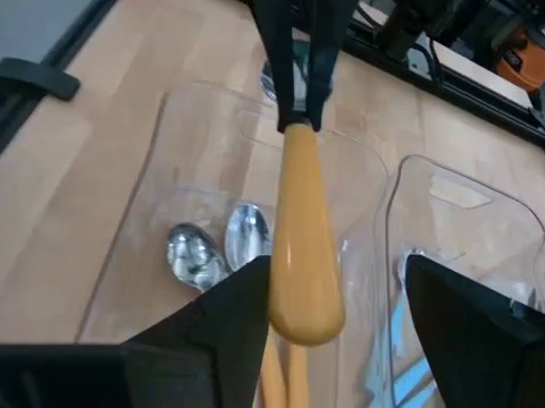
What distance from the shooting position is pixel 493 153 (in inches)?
21.56

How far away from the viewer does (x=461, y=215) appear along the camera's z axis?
0.44 meters

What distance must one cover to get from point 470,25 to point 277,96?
2.94 metres

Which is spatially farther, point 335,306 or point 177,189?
point 177,189

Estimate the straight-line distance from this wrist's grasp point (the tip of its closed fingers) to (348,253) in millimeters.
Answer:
253

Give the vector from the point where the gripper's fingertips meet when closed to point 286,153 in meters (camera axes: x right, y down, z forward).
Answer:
(-0.014, -0.038, 0.031)

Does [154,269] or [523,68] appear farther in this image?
[523,68]

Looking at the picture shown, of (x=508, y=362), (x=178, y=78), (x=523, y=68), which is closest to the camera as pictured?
(x=508, y=362)

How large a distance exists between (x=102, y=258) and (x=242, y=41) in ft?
1.03

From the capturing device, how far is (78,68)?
352 millimetres

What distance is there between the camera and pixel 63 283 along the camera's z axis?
25.9 cm

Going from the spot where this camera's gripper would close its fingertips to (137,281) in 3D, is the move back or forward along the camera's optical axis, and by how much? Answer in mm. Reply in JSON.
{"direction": "forward", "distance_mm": 168}

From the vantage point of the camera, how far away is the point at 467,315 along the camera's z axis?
0.07 meters

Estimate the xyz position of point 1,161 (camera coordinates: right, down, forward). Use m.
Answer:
(-0.198, -0.031, 0.286)

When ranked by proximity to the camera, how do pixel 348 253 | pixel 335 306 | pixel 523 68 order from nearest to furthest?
pixel 335 306
pixel 348 253
pixel 523 68

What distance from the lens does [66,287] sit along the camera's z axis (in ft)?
0.85

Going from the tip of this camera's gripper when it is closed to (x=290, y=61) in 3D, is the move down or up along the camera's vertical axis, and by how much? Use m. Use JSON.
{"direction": "up", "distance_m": 0.077}

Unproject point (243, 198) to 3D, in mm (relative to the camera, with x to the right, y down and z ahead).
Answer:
(-26, -5, 344)

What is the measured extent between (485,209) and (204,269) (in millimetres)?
385

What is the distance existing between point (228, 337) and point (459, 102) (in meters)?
0.62

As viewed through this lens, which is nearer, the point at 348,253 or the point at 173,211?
the point at 173,211

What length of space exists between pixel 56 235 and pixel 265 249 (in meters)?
0.15

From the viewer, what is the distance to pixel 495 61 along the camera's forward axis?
251.7 cm

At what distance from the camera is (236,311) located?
0.234 ft

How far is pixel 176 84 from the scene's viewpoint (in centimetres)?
38.5

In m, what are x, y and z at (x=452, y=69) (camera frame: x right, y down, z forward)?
(0.304, -0.227, 0.595)

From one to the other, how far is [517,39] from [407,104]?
2697 mm
